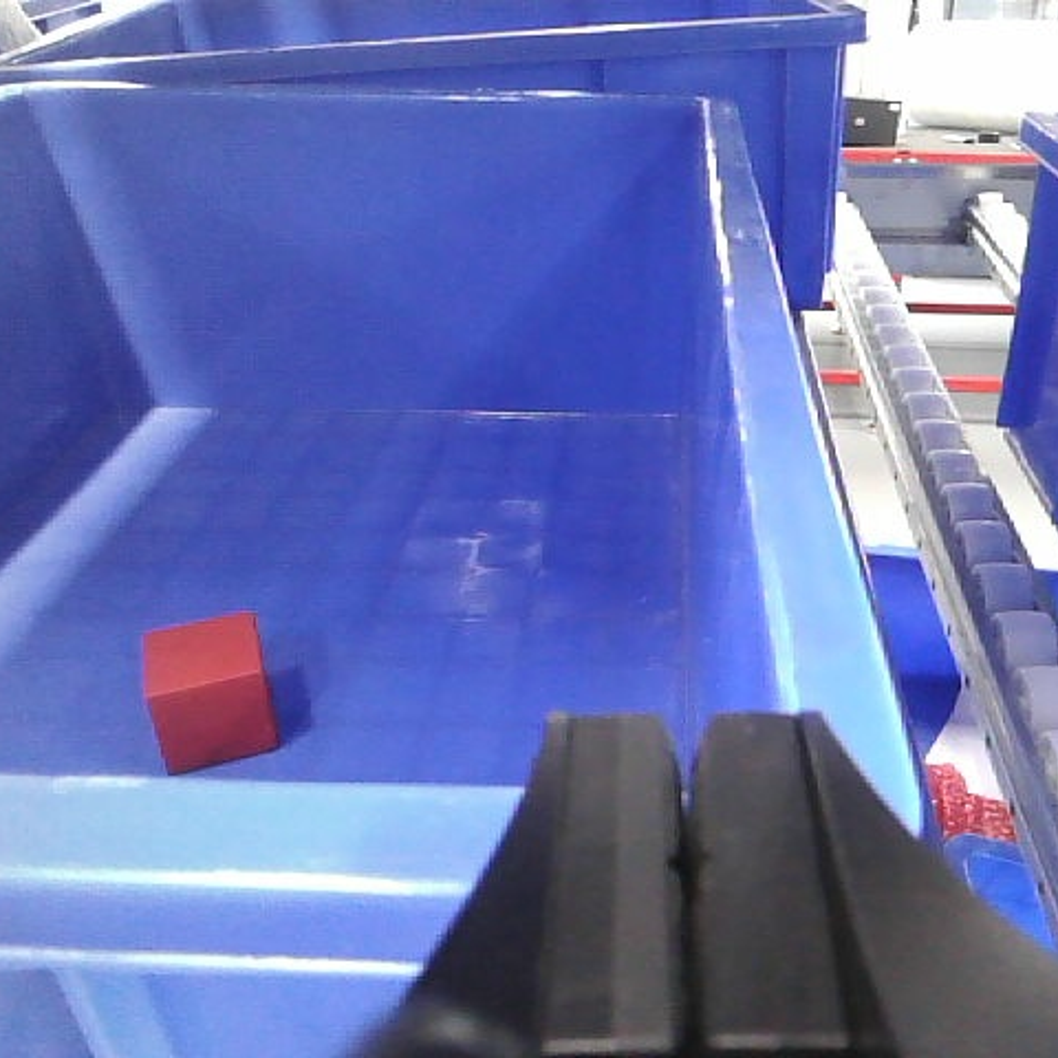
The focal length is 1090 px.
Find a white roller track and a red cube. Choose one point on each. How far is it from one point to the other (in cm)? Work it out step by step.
White roller track: at (1034, 686), depth: about 42.7 cm
Red cube: at (208, 691), depth: about 34.9 cm
Offset in the image plane: about 28.8 cm
Depth offset = 42.7 - 34.9 = 7.8 cm
Total distance = sqrt(offset in the image plane^2 + depth offset^2) = sqrt(28.8^2 + 7.8^2) = 29.8 cm
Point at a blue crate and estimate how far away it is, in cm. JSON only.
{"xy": [726, 331], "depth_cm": 27.1}
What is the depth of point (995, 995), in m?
0.07
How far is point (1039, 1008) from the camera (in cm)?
6.7
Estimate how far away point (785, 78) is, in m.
0.61
